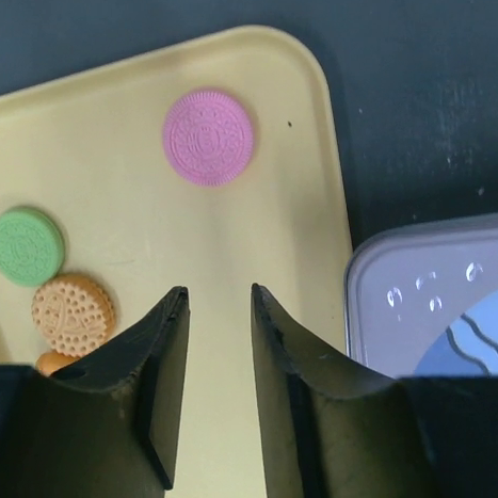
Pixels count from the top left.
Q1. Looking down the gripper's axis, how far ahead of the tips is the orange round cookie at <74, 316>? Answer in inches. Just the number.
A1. 1.3

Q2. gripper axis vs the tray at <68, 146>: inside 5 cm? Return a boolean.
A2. False

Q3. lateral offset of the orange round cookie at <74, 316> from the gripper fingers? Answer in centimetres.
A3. left 7.8

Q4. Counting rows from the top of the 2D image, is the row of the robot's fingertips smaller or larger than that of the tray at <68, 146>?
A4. Larger

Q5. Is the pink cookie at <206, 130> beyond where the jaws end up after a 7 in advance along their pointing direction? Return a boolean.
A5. False

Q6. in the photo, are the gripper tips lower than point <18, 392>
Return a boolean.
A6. False

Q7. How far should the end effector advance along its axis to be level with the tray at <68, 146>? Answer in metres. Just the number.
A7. 0.090

